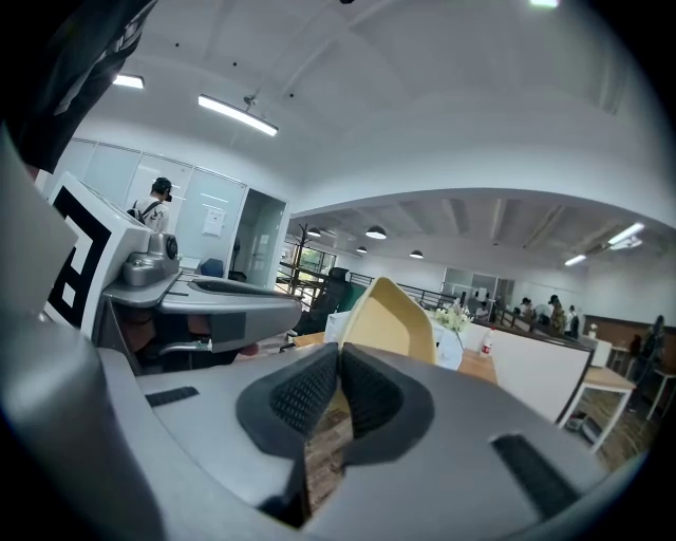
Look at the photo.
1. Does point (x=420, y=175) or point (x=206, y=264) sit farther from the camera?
point (x=206, y=264)
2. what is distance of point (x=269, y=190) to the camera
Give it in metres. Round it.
3.0 m
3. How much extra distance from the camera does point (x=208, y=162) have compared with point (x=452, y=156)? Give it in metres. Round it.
0.9 m
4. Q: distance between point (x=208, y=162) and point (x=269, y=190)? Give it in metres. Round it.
1.3 m
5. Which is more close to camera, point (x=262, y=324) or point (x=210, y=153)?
point (x=262, y=324)
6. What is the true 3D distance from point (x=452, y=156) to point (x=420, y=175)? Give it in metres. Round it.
0.4 m
